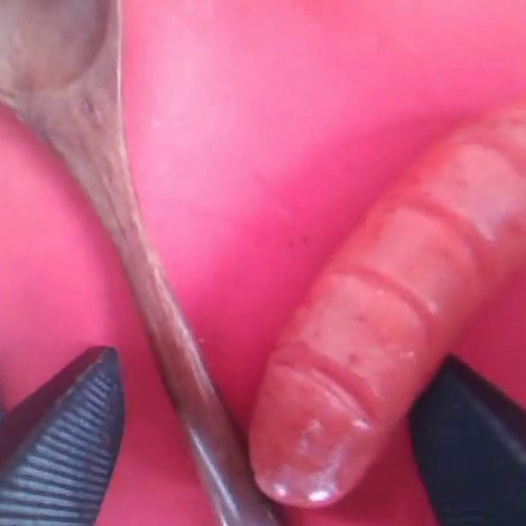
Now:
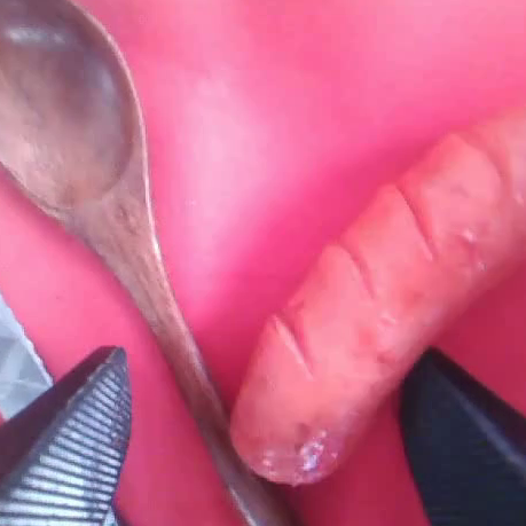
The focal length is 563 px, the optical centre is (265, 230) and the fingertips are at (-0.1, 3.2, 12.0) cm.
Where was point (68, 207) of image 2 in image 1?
[24, 95]
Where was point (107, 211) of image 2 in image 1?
[70, 103]
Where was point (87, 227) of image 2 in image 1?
[45, 119]
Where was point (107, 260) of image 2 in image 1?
[65, 158]
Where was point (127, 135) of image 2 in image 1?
[101, 21]
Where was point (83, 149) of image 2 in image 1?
[47, 32]
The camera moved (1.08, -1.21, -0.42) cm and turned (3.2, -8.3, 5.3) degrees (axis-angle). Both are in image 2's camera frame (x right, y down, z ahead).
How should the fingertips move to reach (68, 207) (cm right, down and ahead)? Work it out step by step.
In image 1: (24, 95)
Lens distortion: small
With the camera's turn undone = (24, 95) rotated by (-3.2, 8.3, -5.3) degrees = (108, 151)
Disparity in y = 151 - 207 = -56 px
Pixels from centre = 151 - 230 = -79 px
Depth = (focal length * move down - pixels from centre * move ahead) / disparity = (563 * (-1.21) - (-79) * (-0.42)) / (-56) = (-681.23 - 33.18) / (-56) = -714.41 / (-56) = 12.8 cm
Right of the camera = (x - centre x) * depth / focal length = (68 - 265) * 12.8 / 563 = -4.5 cm
Down from the camera = (y - centre y) * depth / focal length = (207 - 230) * 12.8 / 563 = -0.5 cm
From the fingertips = (right, down, depth) - fingertips = (-4.5, -0.5, 12.8) - (-0.1, 3.2, 12.0) = (-4.4, -3.7, 0.8) cm
Between the fingers? no
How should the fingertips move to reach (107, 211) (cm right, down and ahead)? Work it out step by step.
In image 1: (70, 103)
Lens distortion: small
With the camera's turn undone = (70, 103) rotated by (-3.2, 8.3, -5.3) degrees = (150, 154)
Disparity in y = 154 - 211 = -57 px
Pixels from centre = 154 - 230 = -76 px
Depth = (focal length * move down - pixels from centre * move ahead) / disparity = (563 * (-1.21) - (-76) * (-0.42)) / (-57) = (-681.23 - 31.92) / (-57) = -713.15 / (-57) = 12.5 cm
Right of the camera = (x - centre x) * depth / focal length = (107 - 265) * 12.5 / 563 = -3.5 cm
Down from the camera = (y - centre y) * depth / focal length = (211 - 230) * 12.5 / 563 = -0.4 cm
From the fingertips = (right, down, depth) - fingertips = (-3.5, -0.4, 12.5) - (-0.1, 3.2, 12.0) = (-3.4, -3.6, 0.5) cm
Between the fingers? no
